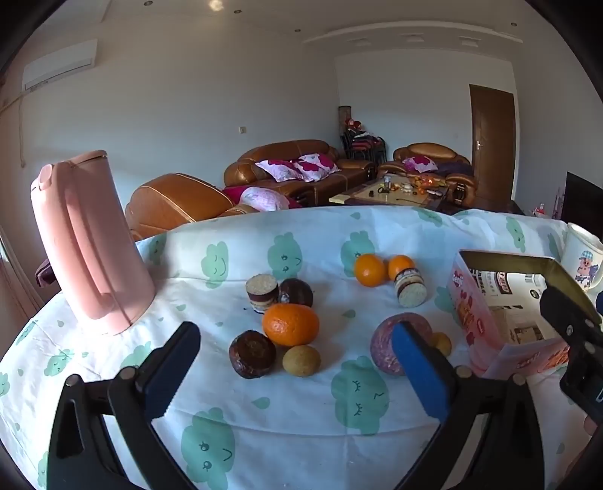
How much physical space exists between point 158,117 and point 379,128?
3.760m

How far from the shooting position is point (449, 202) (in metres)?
2.665

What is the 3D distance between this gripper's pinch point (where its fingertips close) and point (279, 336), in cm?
5.6

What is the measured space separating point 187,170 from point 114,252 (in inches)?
91.45

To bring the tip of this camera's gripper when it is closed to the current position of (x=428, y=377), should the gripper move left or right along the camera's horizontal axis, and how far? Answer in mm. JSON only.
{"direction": "right", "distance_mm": 48}

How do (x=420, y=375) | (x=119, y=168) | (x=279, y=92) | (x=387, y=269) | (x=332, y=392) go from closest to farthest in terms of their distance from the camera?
(x=420, y=375) < (x=332, y=392) < (x=387, y=269) < (x=119, y=168) < (x=279, y=92)

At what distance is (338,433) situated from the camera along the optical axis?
0.397ft

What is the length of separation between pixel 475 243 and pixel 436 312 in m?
0.135

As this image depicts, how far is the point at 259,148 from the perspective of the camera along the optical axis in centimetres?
258.1

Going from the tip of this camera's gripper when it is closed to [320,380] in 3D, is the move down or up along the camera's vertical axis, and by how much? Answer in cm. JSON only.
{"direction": "down", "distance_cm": 6.3}

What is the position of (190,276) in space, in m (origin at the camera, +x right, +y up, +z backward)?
(-0.150, -0.027, -0.308)

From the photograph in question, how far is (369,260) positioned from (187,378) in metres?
0.227

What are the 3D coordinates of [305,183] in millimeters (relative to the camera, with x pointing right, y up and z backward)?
(109, 763, -2284)

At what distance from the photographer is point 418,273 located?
224mm

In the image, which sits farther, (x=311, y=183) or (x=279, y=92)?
(x=279, y=92)

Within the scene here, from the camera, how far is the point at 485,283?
21.9 cm

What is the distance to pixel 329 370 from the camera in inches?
6.74

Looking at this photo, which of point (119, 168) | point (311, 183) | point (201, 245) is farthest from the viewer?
point (311, 183)

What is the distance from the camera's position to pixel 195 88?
183.1 centimetres

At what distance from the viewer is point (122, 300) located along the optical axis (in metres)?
0.220

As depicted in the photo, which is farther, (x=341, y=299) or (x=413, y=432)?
(x=341, y=299)

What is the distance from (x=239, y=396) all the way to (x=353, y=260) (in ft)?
0.671

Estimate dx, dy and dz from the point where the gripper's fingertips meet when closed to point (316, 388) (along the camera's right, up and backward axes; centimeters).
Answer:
(1.7, -6.6, -2.8)

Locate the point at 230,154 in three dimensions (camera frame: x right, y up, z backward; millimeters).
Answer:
(-766, 1233, -2496)

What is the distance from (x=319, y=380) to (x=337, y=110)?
16.020ft

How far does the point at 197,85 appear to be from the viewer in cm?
183.8

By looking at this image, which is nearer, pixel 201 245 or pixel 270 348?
pixel 270 348
